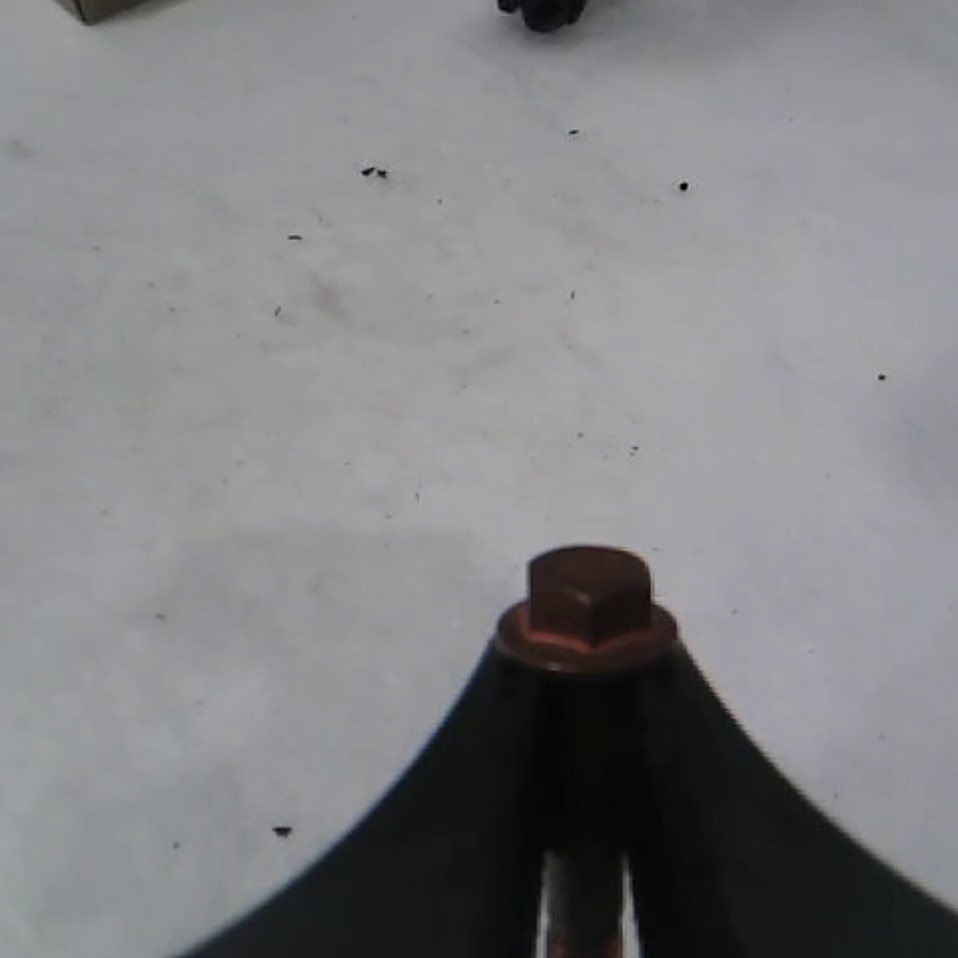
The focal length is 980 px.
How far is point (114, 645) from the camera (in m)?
0.242
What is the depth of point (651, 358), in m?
0.303
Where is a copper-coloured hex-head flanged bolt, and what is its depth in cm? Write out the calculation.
Pixel: (589, 619)
Opposite edges: (586, 545), (586, 673)
Size in pixels = 673 - 545 = 128 px
Actual size ~ 1.4 cm
Distance = focal length * actual size / size in pixels = 980 * 1.4 / 128 = 10.7 cm
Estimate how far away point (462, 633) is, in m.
0.250
